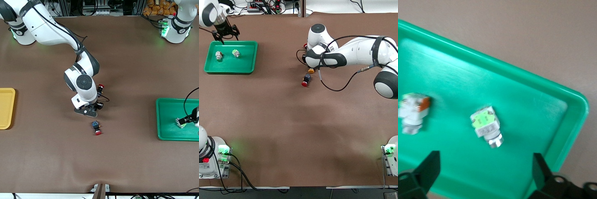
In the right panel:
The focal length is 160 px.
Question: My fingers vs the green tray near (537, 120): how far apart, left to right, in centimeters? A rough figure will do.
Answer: Just about 8 cm right.

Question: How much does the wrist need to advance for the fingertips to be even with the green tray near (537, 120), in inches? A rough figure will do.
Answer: I'd say 5 in.

